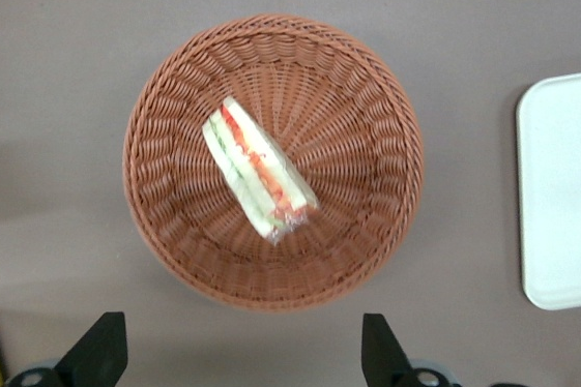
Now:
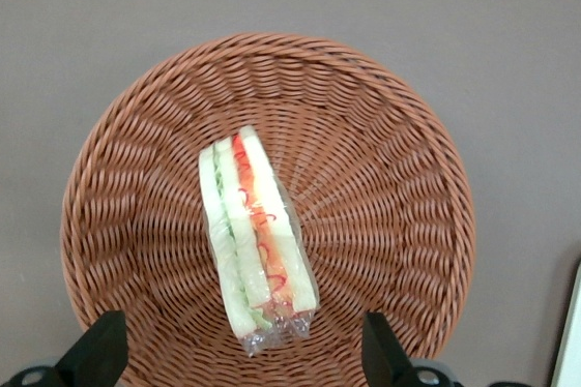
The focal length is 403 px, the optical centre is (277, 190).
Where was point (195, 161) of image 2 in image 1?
[201, 135]
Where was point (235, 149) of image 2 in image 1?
[225, 116]
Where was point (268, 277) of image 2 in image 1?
[272, 194]
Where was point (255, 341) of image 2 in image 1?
[274, 235]
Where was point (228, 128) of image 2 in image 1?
[215, 102]
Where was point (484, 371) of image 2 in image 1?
[466, 213]
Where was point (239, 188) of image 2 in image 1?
[236, 143]
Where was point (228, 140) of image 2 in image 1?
[218, 111]
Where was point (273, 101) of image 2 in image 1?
[240, 70]
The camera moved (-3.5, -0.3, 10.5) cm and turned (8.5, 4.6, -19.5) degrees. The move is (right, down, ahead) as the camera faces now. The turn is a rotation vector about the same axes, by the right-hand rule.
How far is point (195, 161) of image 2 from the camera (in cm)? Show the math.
In image 1: (201, 135)
Lens distortion: small
Without the rotation = (201, 135) rotated by (-8.5, -4.6, 19.5) degrees = (182, 166)
Parallax in x = 182 − 195 = -13 px
Pixels from centre = 182 − 277 = -95 px
Depth = (focal length × move right − pixels from centre × move ahead) ÷ parallax = (403 × (-3.5) − (-95) × 10.5) ÷ (-13) = (-1410.5 − (-997.5)) ÷ (-13) = -413 ÷ (-13) = 31.8 cm
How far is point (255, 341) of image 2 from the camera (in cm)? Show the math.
In image 1: (274, 235)
Lens distortion: small
Without the rotation = (274, 235) rotated by (-8.5, -4.6, 19.5) degrees = (216, 287)
Parallax in y = 287 − 341 = -54 px
Pixels from centre = 287 − 190 = 97 px
Depth = (focal length × move down − pixels from centre × move ahead) ÷ parallax = (403 × (-0.3) − 97 × 10.5) ÷ (-54) = (-120.9 − 1018.5) ÷ (-54) = -1139.4 ÷ (-54) = 21.1 cm
